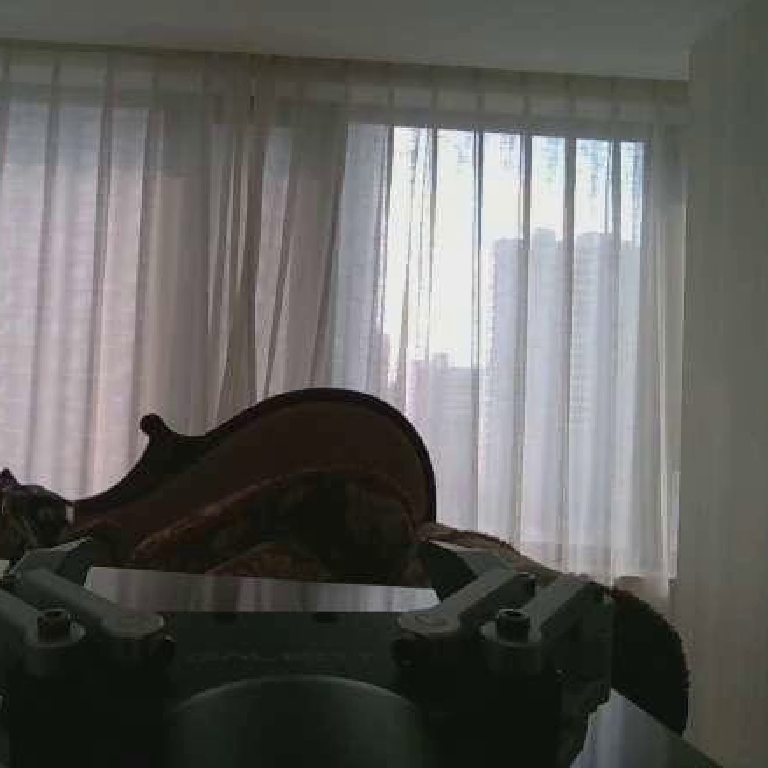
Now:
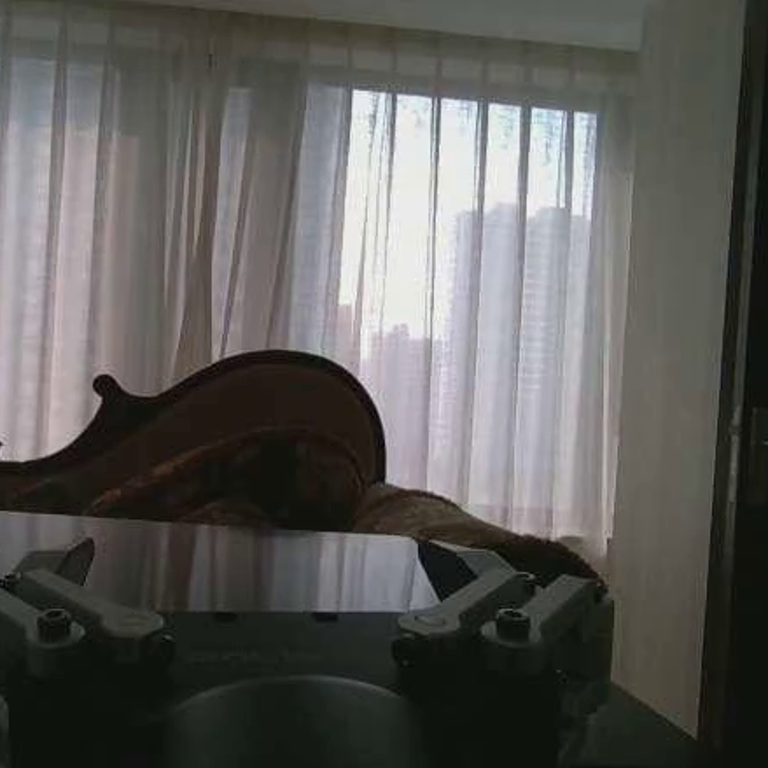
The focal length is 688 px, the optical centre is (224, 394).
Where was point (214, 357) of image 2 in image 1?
[258, 395]
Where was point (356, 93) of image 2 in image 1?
[396, 130]
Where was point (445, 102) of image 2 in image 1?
[487, 136]
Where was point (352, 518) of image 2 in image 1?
[404, 560]
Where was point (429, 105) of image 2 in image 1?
[471, 140]
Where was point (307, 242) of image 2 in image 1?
[350, 278]
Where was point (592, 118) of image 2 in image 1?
[639, 147]
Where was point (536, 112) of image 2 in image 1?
[581, 144]
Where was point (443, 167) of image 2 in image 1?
[487, 200]
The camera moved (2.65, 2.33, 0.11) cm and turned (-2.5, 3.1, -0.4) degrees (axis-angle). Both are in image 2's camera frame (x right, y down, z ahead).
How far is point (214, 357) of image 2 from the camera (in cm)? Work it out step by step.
In image 1: (258, 395)
Lens distortion: small
Corrected for the turn = (258, 395) rotated by (2.5, -3.1, 0.4) degrees = (221, 365)
Shift in y = 365 − 357 = 8 px, too small to triangulate
Depth ≈ 249.9 cm
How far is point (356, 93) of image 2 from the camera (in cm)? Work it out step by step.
In image 1: (396, 130)
Lens distortion: small
Corrected for the turn = (396, 130) rotated by (2.5, -3.1, 0.4) degrees = (362, 100)
Shift in y = 100 − 93 = 7 px, too small to triangulate
Depth ≈ 259.8 cm
